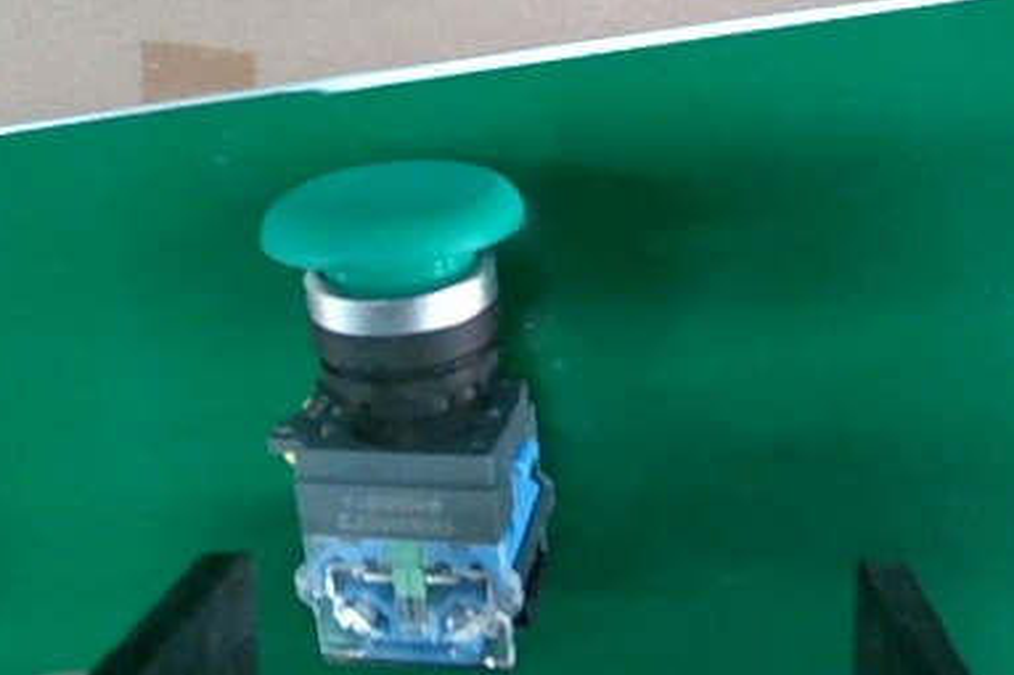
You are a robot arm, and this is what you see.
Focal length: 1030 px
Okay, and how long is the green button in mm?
roughly 40 millimeters

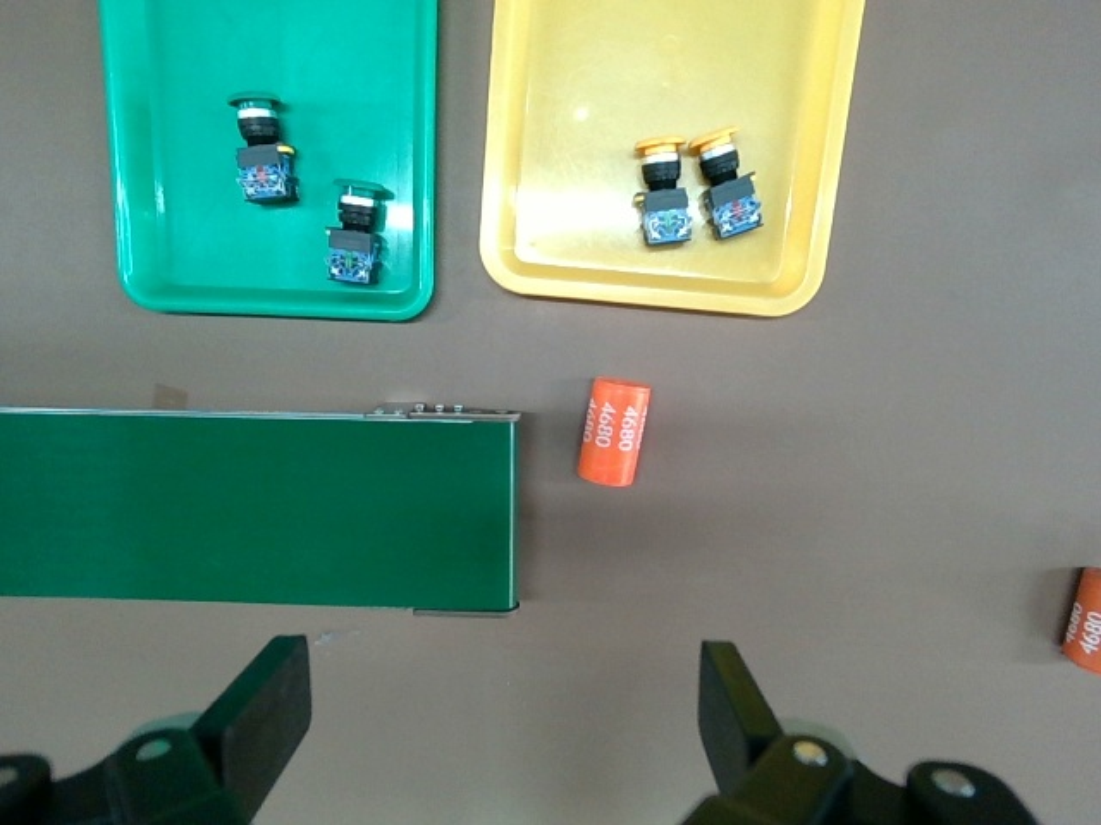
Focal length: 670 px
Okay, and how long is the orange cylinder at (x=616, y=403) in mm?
roughly 84 millimeters

